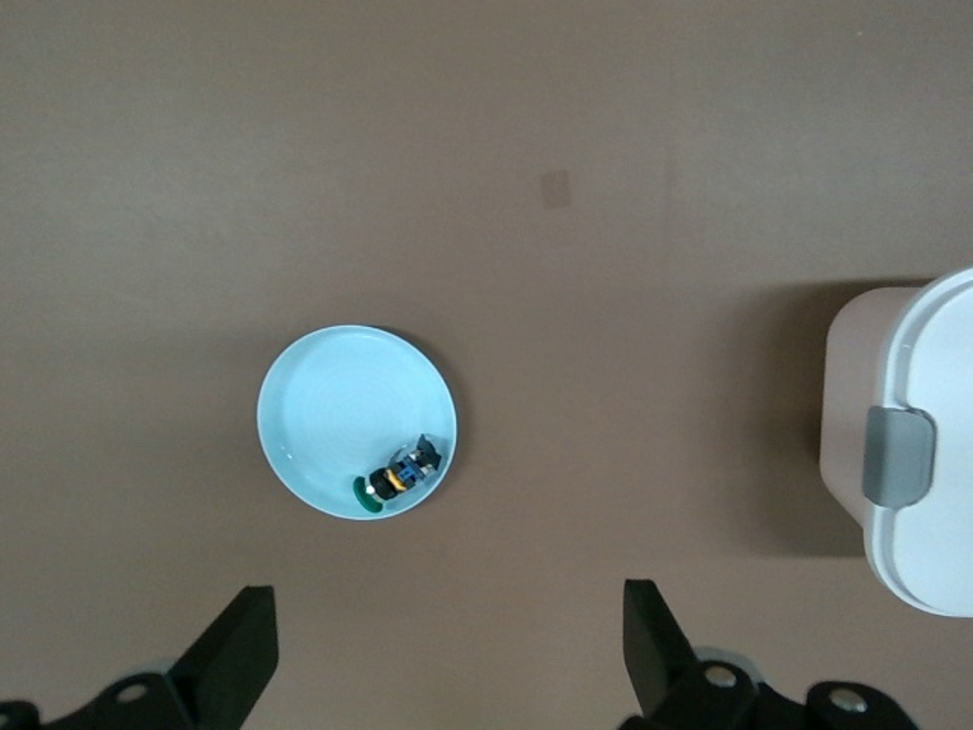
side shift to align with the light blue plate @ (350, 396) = 12.1 cm left
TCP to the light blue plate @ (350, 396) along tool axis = 38.6 cm
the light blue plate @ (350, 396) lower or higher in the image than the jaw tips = higher
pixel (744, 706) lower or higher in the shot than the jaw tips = lower
